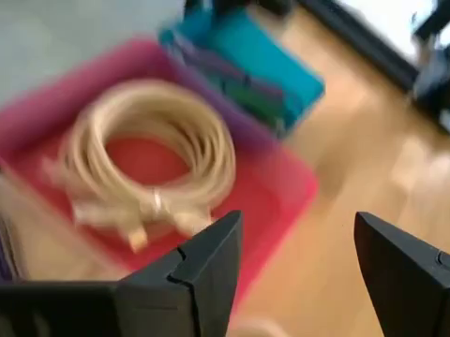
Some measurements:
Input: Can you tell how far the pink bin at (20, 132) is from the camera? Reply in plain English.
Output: Its depth is about 27.0 cm.
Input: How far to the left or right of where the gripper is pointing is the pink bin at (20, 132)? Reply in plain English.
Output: It comes to 23.6 cm to the left.
